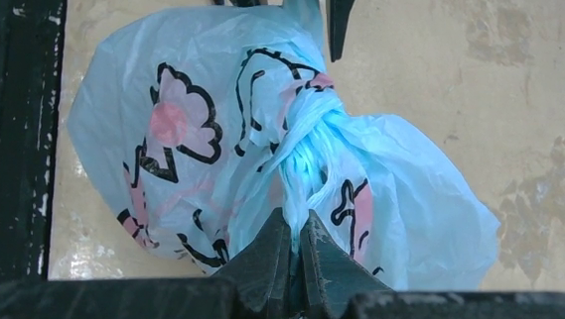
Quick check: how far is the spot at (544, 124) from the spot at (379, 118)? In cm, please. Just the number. 37.0
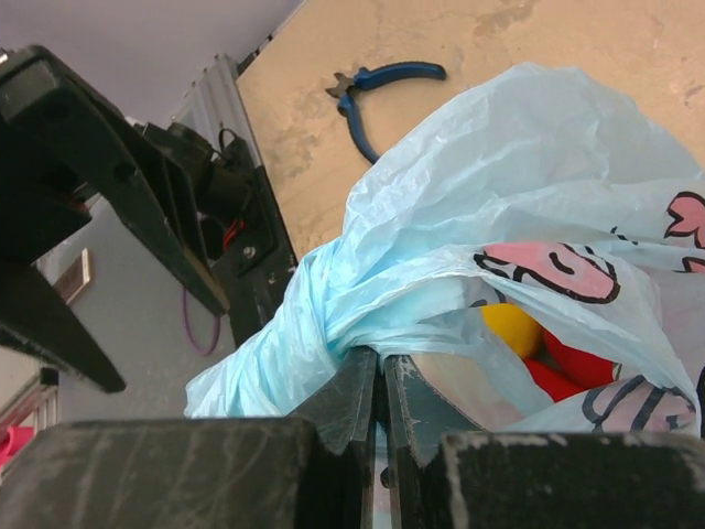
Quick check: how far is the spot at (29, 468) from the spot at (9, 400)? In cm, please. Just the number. 99.8
